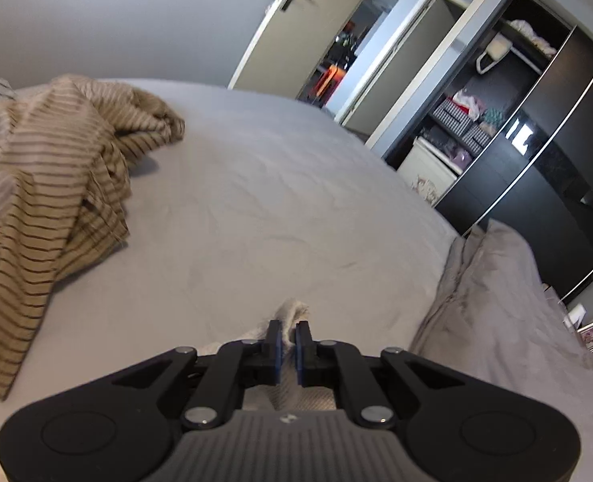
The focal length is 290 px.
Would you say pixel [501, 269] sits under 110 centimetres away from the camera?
yep

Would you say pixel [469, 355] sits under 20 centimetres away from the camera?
nope

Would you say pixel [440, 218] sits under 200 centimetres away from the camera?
yep

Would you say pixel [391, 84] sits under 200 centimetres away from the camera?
nope

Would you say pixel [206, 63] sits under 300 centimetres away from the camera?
yep

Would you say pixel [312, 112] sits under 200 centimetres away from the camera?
yep

